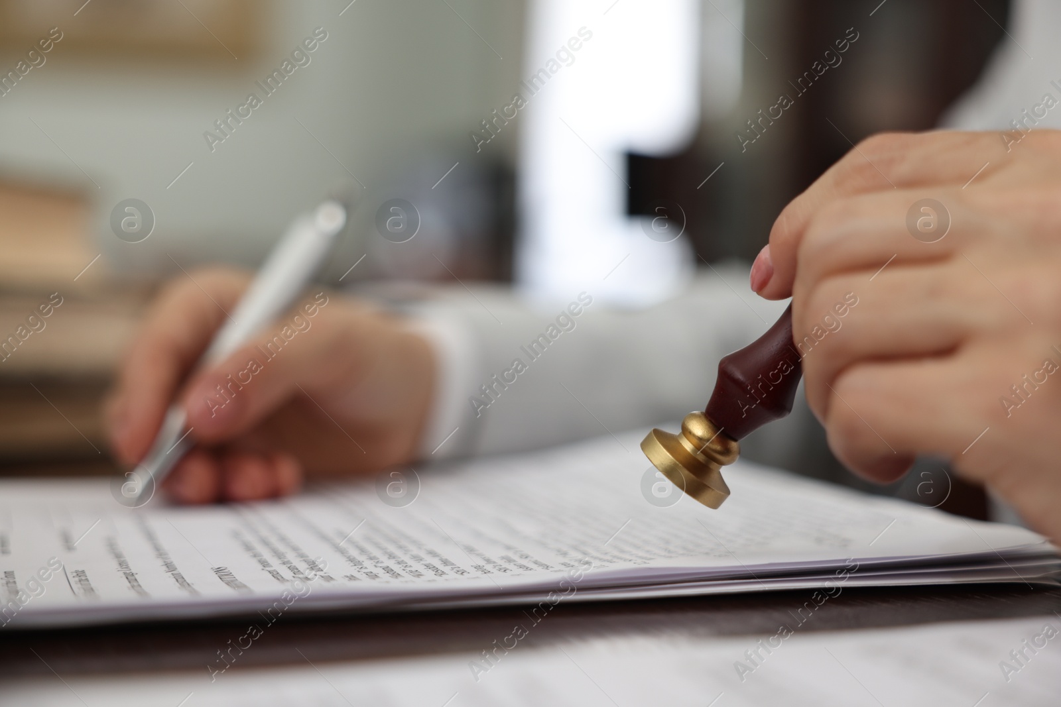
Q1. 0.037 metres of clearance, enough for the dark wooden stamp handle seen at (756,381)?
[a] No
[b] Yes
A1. b

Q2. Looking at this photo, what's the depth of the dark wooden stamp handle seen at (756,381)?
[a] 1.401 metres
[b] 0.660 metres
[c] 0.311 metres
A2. c

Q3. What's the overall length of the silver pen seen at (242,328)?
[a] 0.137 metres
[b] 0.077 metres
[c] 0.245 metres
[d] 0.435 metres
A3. a

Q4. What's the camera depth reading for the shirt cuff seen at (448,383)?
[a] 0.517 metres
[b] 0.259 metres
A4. a

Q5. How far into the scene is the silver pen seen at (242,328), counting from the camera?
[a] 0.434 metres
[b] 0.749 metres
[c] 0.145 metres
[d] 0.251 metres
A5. a

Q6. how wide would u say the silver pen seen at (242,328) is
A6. 0.010 metres.

